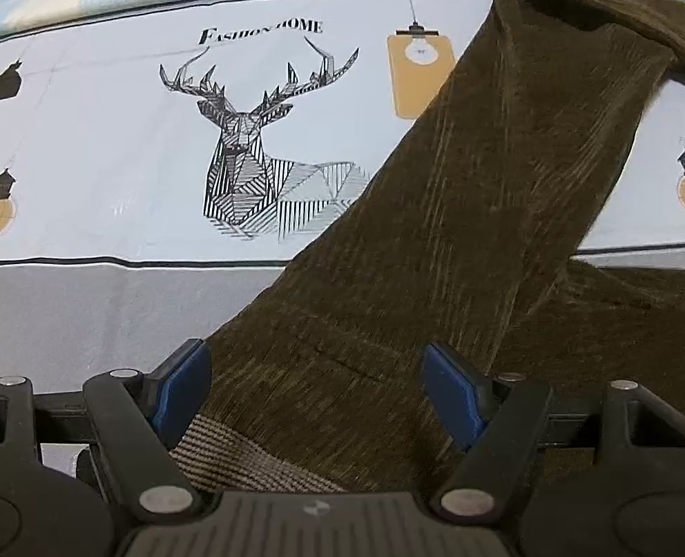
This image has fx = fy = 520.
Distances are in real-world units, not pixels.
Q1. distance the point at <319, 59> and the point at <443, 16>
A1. 14.4 centimeters

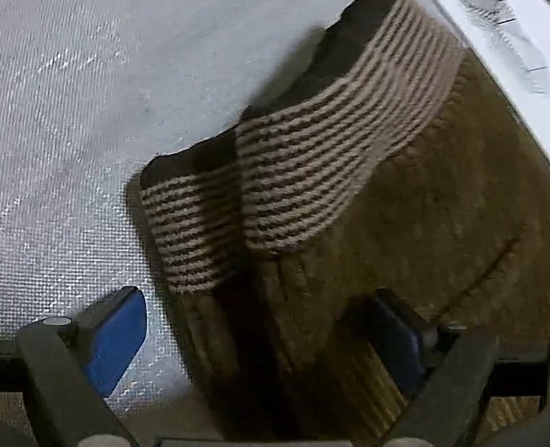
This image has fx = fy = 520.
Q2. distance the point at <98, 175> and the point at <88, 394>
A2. 11.1 centimeters

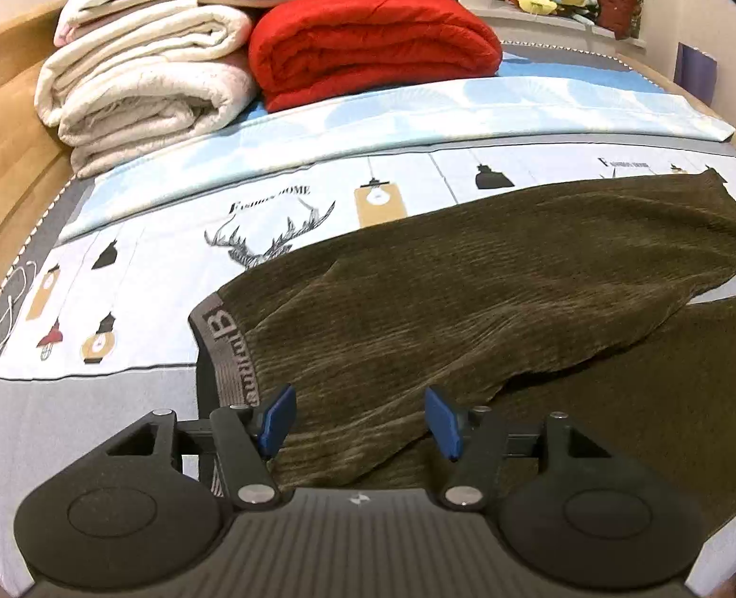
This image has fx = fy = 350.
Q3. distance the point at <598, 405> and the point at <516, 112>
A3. 59.3 centimeters

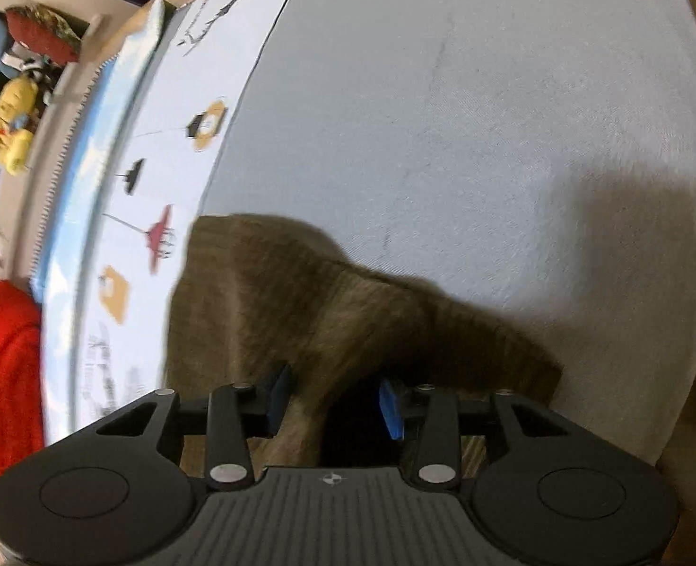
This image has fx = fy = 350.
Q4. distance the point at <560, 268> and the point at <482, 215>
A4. 4.8 centimeters

